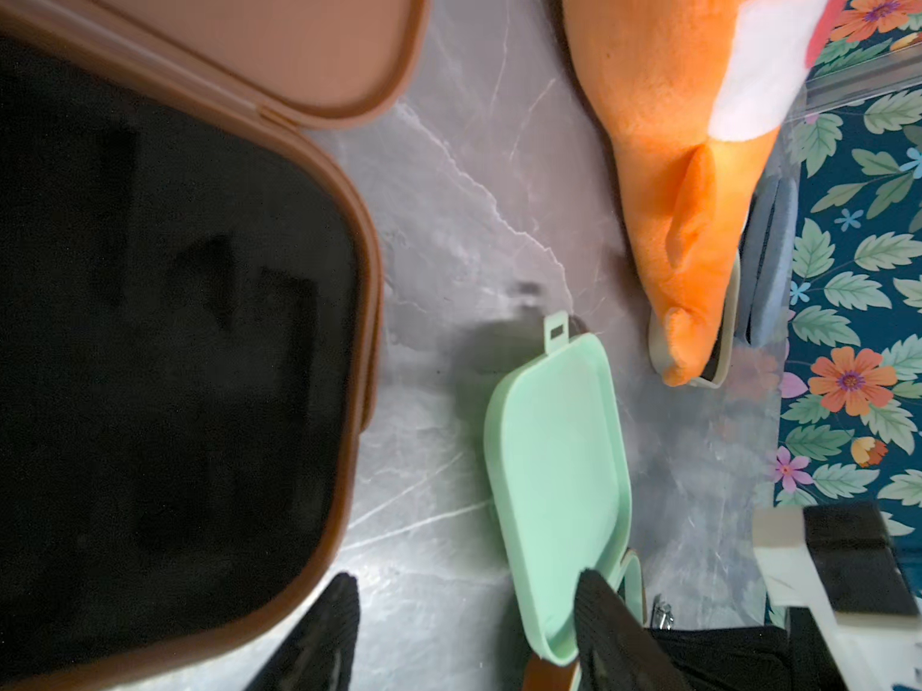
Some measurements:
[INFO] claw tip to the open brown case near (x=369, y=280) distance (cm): 7.6
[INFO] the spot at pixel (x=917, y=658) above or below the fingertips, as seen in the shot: below
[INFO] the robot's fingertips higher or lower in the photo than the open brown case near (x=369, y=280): lower
